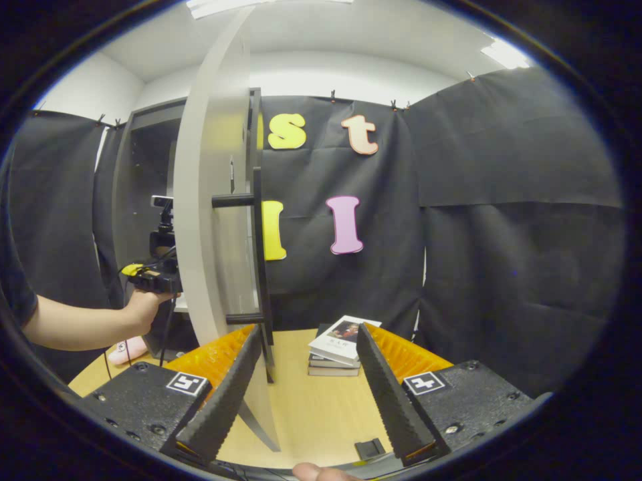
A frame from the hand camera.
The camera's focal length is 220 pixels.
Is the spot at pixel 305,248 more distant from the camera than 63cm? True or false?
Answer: True.
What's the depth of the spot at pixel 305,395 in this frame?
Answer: 46cm.
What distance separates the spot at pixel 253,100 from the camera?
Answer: 42cm.
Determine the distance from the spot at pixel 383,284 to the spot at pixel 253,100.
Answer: 99cm.
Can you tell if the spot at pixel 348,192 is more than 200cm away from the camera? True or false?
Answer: False.
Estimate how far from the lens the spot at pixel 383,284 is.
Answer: 100cm.
